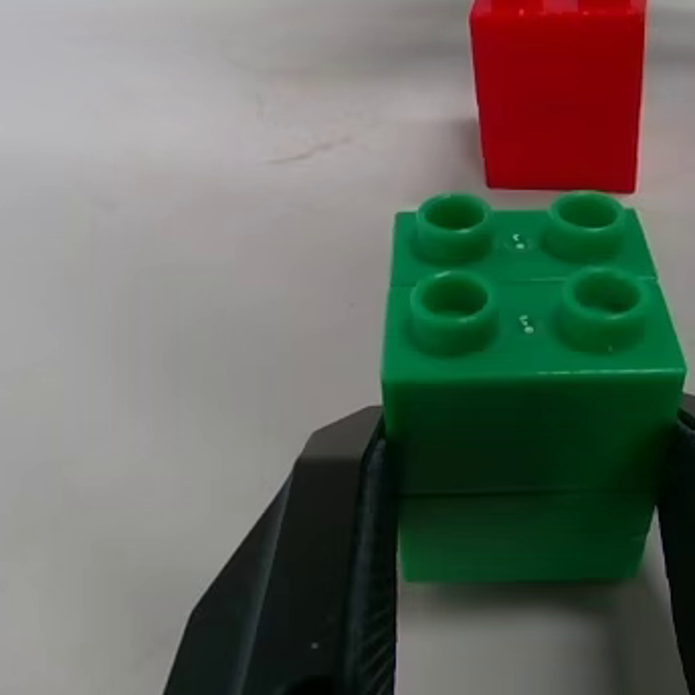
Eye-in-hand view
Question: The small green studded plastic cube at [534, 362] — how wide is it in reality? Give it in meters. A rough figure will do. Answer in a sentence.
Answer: The real-world width of the small green studded plastic cube at [534, 362] is close to 0.03 meters.

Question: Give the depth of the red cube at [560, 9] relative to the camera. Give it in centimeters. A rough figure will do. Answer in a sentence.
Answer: The camera sees the red cube at [560, 9] at a depth of 13 centimeters.

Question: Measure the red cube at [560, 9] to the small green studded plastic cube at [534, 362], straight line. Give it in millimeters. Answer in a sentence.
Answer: The 3D distance between the red cube at [560, 9] and the small green studded plastic cube at [534, 362] comes to 75 millimeters.

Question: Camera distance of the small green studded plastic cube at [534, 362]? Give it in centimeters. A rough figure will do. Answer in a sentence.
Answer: The small green studded plastic cube at [534, 362] is at a depth of 8 centimeters.

